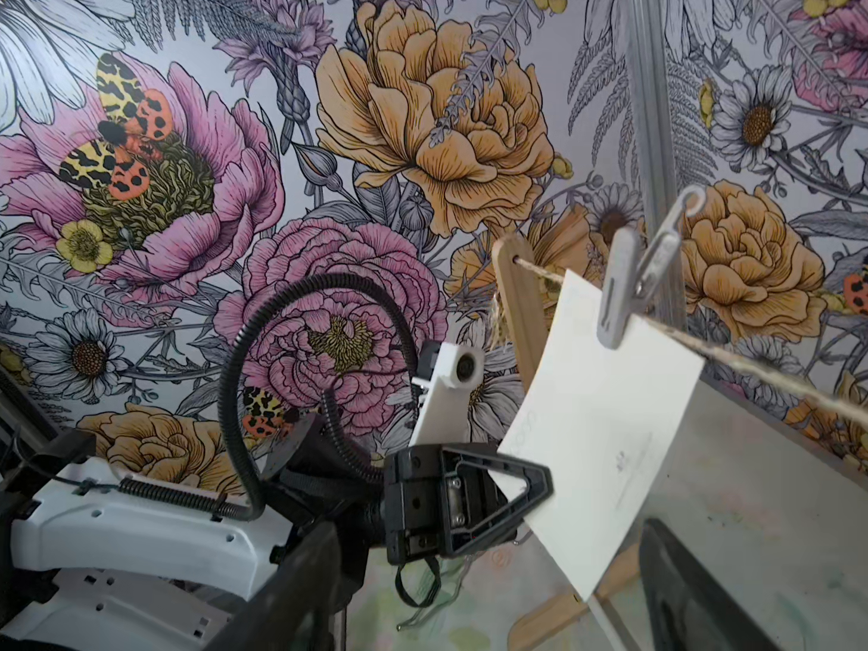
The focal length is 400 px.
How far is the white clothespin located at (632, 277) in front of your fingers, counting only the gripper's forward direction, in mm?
about 107 millimetres
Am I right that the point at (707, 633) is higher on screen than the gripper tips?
no
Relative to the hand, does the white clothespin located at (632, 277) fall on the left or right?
right
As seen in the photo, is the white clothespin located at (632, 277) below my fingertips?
no
